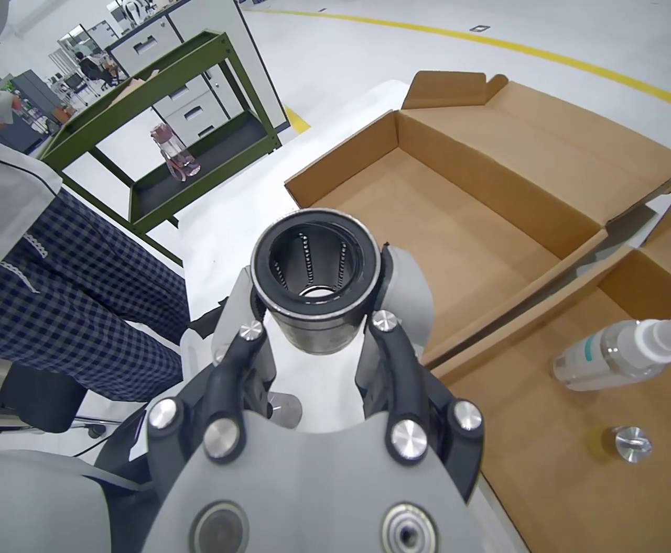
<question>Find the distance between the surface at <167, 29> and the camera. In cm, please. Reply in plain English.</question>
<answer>From the lens, the surface at <167, 29> is about 123.8 centimeters away.</answer>
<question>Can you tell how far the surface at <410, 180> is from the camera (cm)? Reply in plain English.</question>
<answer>The range from the camera to the surface at <410, 180> is 38.9 centimeters.</answer>
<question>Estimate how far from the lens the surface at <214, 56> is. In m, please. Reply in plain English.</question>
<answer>Along the camera's viewing axis, the surface at <214, 56> is 0.691 meters out.</answer>
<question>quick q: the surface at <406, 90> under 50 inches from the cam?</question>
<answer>Yes.</answer>
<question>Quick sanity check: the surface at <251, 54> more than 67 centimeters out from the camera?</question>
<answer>Yes.</answer>
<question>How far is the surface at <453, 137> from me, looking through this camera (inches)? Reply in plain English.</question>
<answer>The camera is separated from the surface at <453, 137> by 12.4 inches.</answer>
